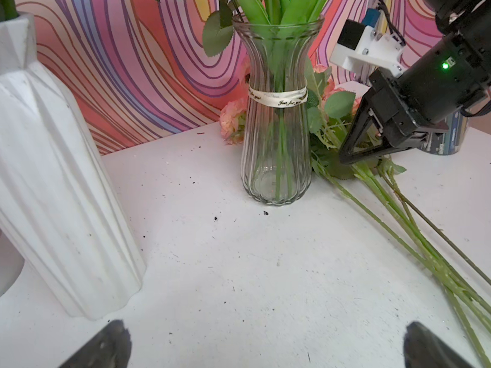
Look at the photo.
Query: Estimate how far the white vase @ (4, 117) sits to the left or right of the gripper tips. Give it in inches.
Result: Left: 5.9 in.
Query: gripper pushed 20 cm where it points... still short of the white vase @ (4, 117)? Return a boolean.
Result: False
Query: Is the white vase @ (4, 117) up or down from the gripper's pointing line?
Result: Up.
